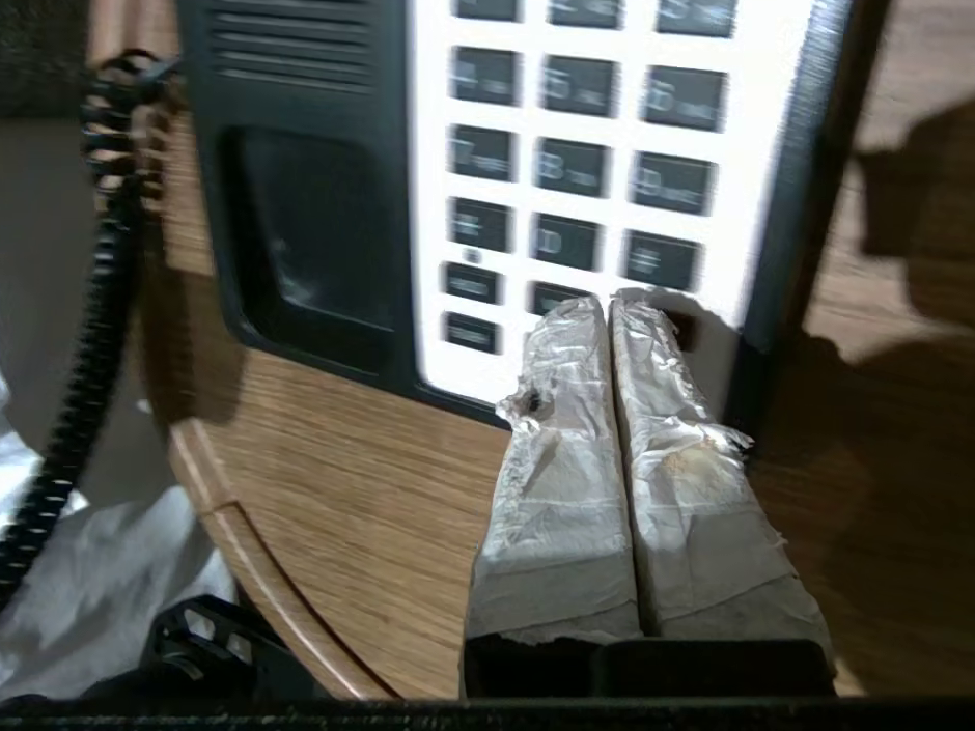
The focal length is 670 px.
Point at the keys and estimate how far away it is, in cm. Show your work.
Location: (569, 167)
Opposite edges: (537, 162), (604, 172)
Span in the image = sqrt((604 - 537)^2 + (172 - 162)^2) = 68 px
Actual span ≈ 1.4 cm
Distance = focal length * actual span / span in the image = 670 * 1.4 / 68 = 13.8 cm
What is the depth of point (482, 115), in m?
0.14
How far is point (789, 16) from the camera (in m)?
0.10
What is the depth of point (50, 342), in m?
0.51
